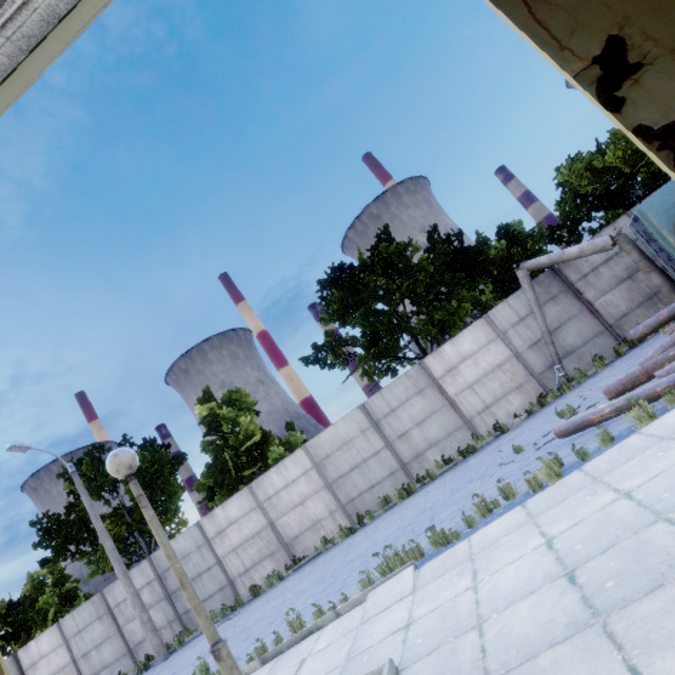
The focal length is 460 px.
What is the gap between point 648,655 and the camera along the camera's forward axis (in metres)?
2.92

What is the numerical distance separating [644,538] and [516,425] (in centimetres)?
1199

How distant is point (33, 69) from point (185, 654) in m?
18.3

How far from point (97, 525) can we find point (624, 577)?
66.5 ft

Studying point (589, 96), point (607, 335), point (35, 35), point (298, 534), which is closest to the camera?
point (589, 96)

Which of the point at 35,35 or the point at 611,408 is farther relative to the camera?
the point at 611,408

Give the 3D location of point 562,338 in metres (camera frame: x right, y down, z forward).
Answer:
(7.93, 0.06, 16.73)

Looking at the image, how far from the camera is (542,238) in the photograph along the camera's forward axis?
22.5 meters

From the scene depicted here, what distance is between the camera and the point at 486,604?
16.1ft

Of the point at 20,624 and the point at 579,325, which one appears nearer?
the point at 579,325

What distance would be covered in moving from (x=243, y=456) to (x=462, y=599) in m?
16.5

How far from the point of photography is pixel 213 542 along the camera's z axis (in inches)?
740

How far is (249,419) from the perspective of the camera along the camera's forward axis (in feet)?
68.9

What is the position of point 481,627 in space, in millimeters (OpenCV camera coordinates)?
(1403, 2863, 4523)

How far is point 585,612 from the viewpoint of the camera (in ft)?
12.2

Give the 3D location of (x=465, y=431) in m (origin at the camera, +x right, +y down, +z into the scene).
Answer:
(4.67, 3.49, 17.11)

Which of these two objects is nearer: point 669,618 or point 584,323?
point 669,618

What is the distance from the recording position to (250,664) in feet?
26.2

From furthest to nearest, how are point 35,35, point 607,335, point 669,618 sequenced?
point 607,335, point 669,618, point 35,35

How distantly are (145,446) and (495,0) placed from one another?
94.0ft

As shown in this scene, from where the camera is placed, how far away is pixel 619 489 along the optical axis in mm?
5551

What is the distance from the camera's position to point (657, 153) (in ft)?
4.16

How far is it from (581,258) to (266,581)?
53.4 feet
